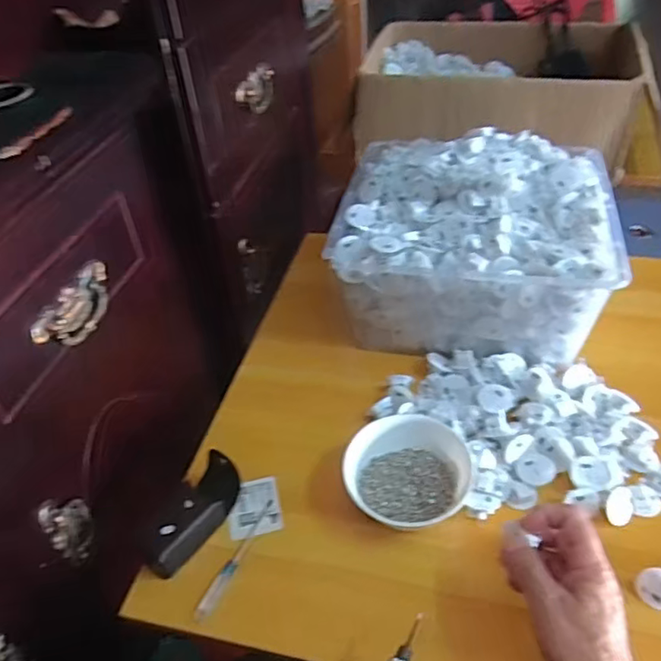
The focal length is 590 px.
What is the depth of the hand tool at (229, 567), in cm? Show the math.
Opposite edges: (270, 500), (199, 619)
Actual size parallel to the image plane: about 12.6 cm
Size in pixels = sqrt((270 - 199)^2 + (619 - 500)^2) = 139 px
Distance = focal length * actual size / size in pixels = 590 * 12.6 / 139 = 53.5 cm
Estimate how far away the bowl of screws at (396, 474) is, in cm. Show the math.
Opposite edges: (341, 473), (473, 473)
Actual size parallel to the image plane: about 12.6 cm
Size in pixels = 473 - 341 = 132 px
Distance = focal length * actual size / size in pixels = 590 * 12.6 / 132 = 56.3 cm
